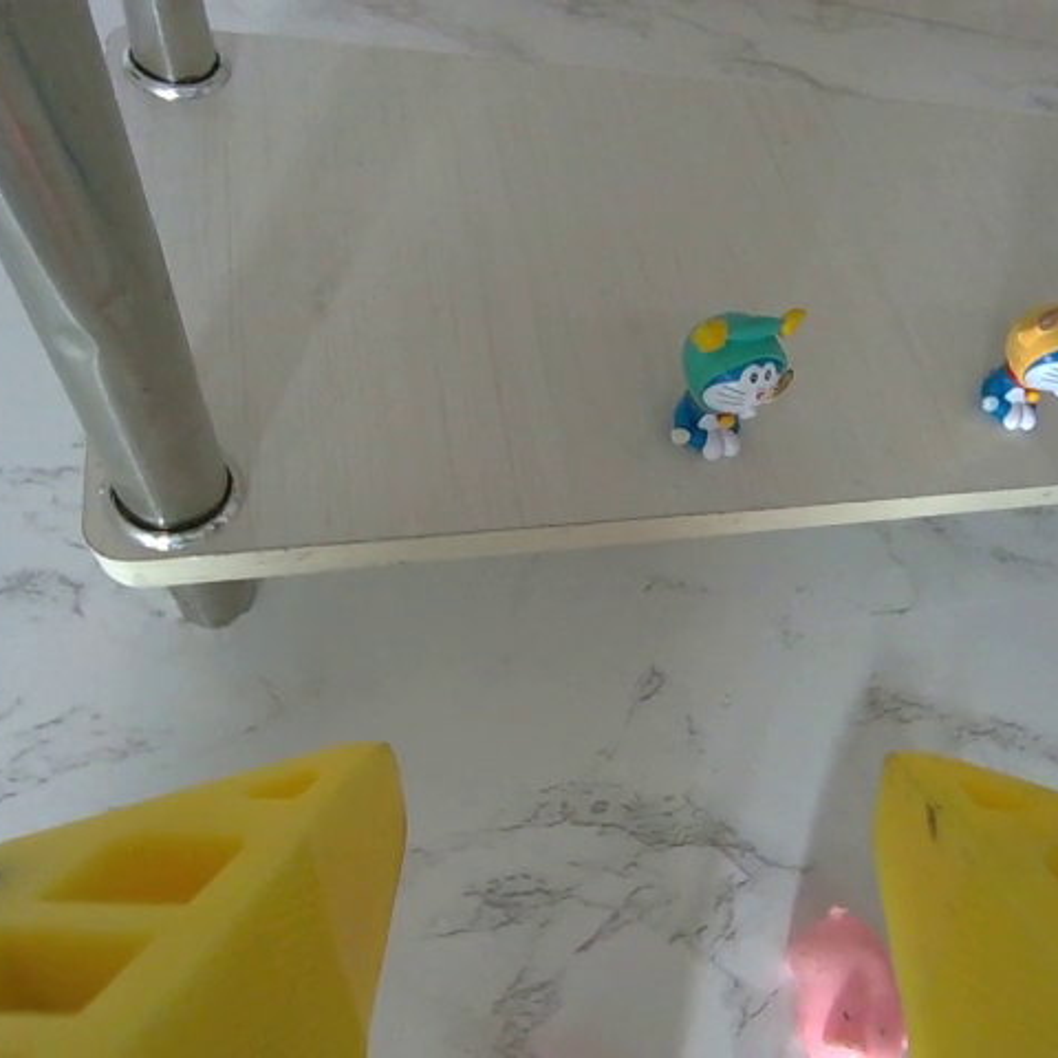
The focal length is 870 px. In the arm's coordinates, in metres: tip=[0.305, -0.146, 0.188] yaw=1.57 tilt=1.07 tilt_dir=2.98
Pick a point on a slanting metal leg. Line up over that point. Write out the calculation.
Slanting metal leg: at (27, 115)
Spot straight below the gripper: (465, 930)
Error right in the picture ≈ -0.087 m
Error up in the picture ≈ 0.081 m
Picture right, in the arm's axes = (cos(yaw), sin(yaw)) = (cos(1.57), sin(1.57)) = (0.001, 1.000)
Picture up, in the arm's axes = (-sin(yaw), cos(yaw)) = (-1.000, 0.001)
Move = error right * picture right + error up * picture up = -0.087 * (0.001, 1.000) + 0.081 * (-1.000, 0.001) = (-0.081, -0.087) m
Target = tip + move = (0.305, -0.146) + (-0.081, -0.087) = (0.224, -0.233) m
Distance to move = sqrt((-0.081)^2 + (-0.087)^2) = 0.119 m
Lined up to begin with (within 0.02 m)? 0.119 >= 0.02, so no
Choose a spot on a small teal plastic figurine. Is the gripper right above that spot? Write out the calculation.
Small teal plastic figurine: at (737, 369)
Spot straight below the gripper: (465, 930)
Error right in the picture ≈ 0.046 m
Error up in the picture ≈ 0.130 m
Picture right, in the arm's axes = (cos(yaw), sin(yaw)) = (cos(1.57), sin(1.57)) = (0.001, 1.000)
Picture up, in the arm's axes = (-sin(yaw), cos(yaw)) = (-1.000, 0.001)
Move = error right * picture right + error up * picture up = 0.046 * (0.001, 1.000) + 0.130 * (-1.000, 0.001) = (-0.130, 0.046) m
Target = tip + move = (0.305, -0.146) + (-0.130, 0.046) = (0.175, -0.100) m
Distance to move = sqrt((-0.130)^2 + 0.046^2) = 0.138 m
Lined up (within 0.02 m)? 0.138 >= 0.02, so no
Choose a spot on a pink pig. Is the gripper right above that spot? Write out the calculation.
Pink pig: at (840, 959)
Spot straight below the gripper: (465, 930)
Error right in the picture ≈ 0.104 m
Error up in the picture ≈ -0.006 m
Picture right, in the arm's axes = (cos(yaw), sin(yaw)) = (cos(1.57), sin(1.57)) = (0.001, 1.000)
Picture up, in the arm's axes = (-sin(yaw), cos(yaw)) = (-1.000, 0.001)
Move = error right * picture right + error up * picture up = 0.104 * (0.001, 1.000) + (-0.006) * (-1.000, 0.001) = (0.006, 0.104) m
Target = tip + move = (0.305, -0.146) + (0.006, 0.104) = (0.311, -0.042) m
Distance to move = sqrt(0.006^2 + 0.104^2) = 0.104 m
Lined up (within 0.02 m)? 0.104 >= 0.02, so no
